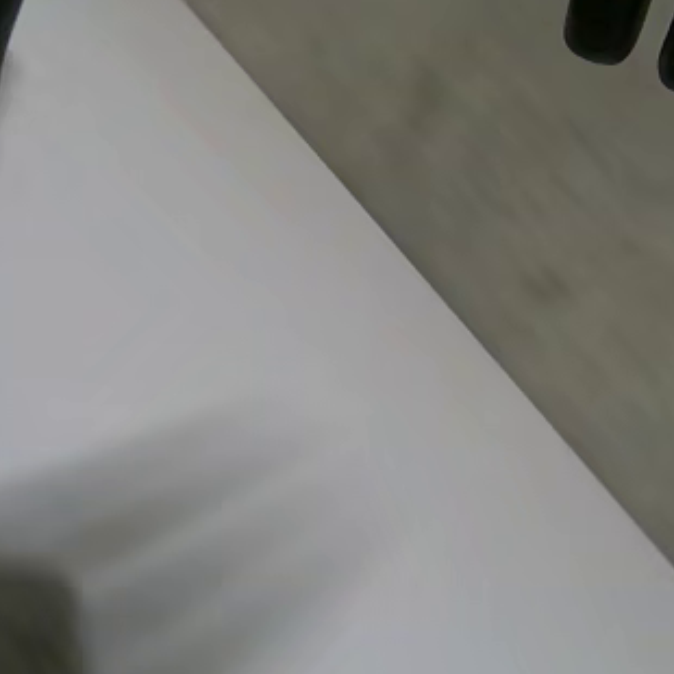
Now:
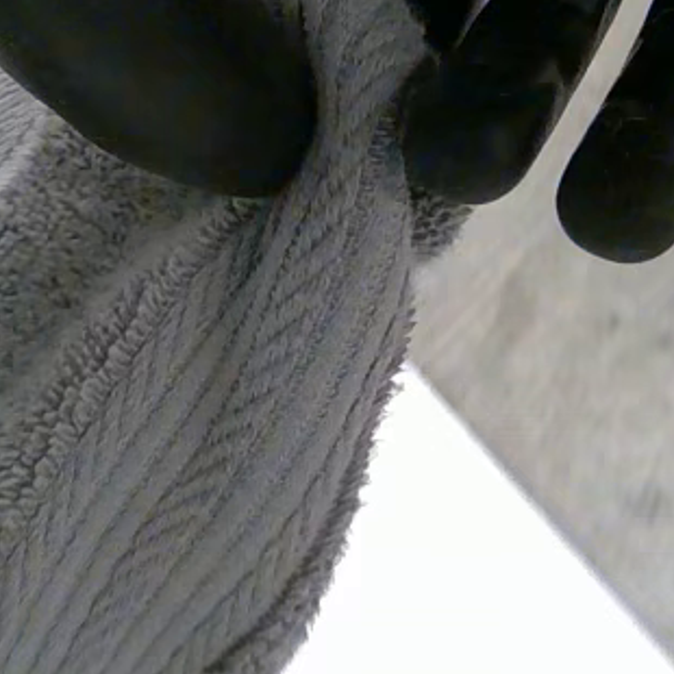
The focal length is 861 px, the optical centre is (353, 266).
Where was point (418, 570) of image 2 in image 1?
[325, 336]
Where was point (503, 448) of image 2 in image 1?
[410, 238]
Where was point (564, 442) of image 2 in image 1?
[470, 231]
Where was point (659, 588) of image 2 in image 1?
[552, 366]
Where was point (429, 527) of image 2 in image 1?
[336, 300]
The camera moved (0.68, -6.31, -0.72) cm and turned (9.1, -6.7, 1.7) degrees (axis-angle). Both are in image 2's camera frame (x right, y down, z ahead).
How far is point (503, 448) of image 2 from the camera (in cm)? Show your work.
Match in image 1: (410, 238)
Lens distortion: small
With the camera's turn undone = (410, 238) rotated by (-9.1, 6.7, -1.7) degrees = (515, 373)
Disparity in y = 373 - 448 = -75 px
Pixels from centre = 373 - 266 = 107 px
Depth = (focal length × move down - pixels from centre × move ahead) / disparity = (861 × (-6.31) - 107 × (-0.72)) / (-75) = (-5432.91 - (-77.04)) / (-75) = -5355.87 / (-75) = 71.4 cm
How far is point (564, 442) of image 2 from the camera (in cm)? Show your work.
Match in image 1: (470, 231)
Lens distortion: small
With the camera's turn undone = (470, 231) rotated by (-9.1, 6.7, -1.7) degrees = (577, 364)
Disparity in y = 364 - 442 = -78 px
Pixels from centre = 364 - 266 = 98 px
Depth = (focal length × move down - pixels from centre × move ahead) / disparity = (861 × (-6.31) - 98 × (-0.72)) / (-78) = (-5432.91 - (-70.56)) / (-78) = -5362.35 / (-78) = 68.7 cm
